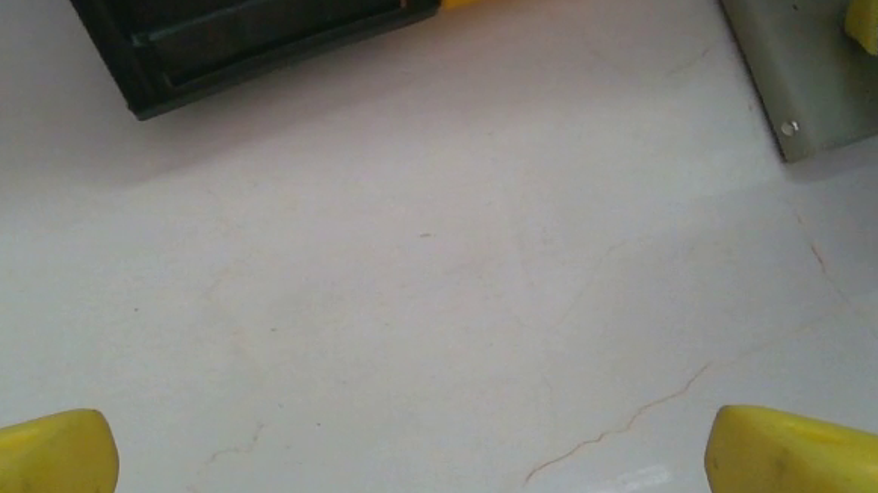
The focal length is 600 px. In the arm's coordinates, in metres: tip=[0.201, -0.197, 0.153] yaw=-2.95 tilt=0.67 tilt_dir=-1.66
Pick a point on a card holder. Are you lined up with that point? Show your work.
Card holder: pixel (807, 37)
Where the gripper would land if lowered straight down: (333, 378)
Offset right in the image ≈ 0.212 m
Offset up in the image ≈ 0.145 m
Image right, in the arm's axes = (cos(yaw), sin(yaw)) = (cos(-2.95), sin(-2.95)) = (-0.982, -0.190)
Image up, in the arm's axes = (-sin(yaw), cos(yaw)) = (0.190, -0.982)
Move = offset right · image right + offset up · image up = 0.212 · (-0.982, -0.190) + 0.145 · (0.190, -0.982) = (-0.181, -0.183) m
Target = tip + move = (0.201, -0.197) + (-0.181, -0.183) = (0.020, -0.380) m
Distance to move = √((-0.181)² + (-0.183)²) = 0.257 m
Lined up (within 0.02 m)? 0.257 ≥ 0.02, so no
